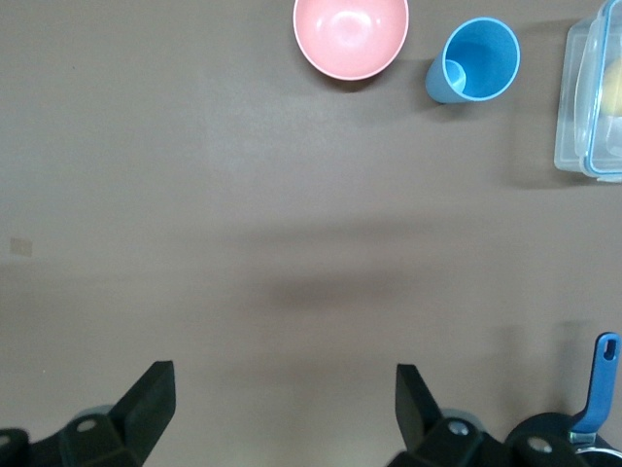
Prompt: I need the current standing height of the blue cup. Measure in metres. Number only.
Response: 0.104

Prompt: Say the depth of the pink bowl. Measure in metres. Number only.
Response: 0.473

